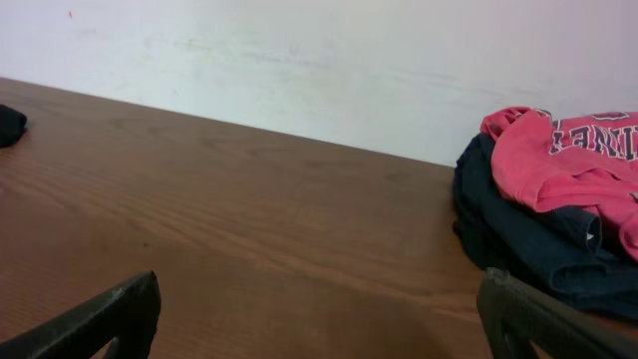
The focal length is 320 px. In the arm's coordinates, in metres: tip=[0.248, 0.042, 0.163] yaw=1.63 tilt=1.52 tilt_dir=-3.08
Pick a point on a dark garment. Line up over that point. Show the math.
Dark garment: pixel (536, 247)
Spot straight below the gripper: below the image
Offset right in the image ≈ 0.213 m
Offset up in the image ≈ 0.170 m
Image right, in the arm's axes = (cos(yaw), sin(yaw)) = (cos(1.63), sin(1.63)) = (-0.059, 0.998)
Image up, in the arm's axes = (-sin(yaw), cos(yaw)) = (-0.998, -0.059)
Move = offset right × image right + offset up × image up = 0.213 × (-0.059, 0.998) + 0.170 × (-0.998, -0.059) = (-0.182, 0.203) m
Target = tip + move = (0.248, 0.042) + (-0.182, 0.203) = (0.066, 0.245) m
Length of the move = √((-0.182)² + 0.203²) = 0.273 m
Lined up to begin with (within 0.02 m)? 0.273 ≥ 0.02, so no
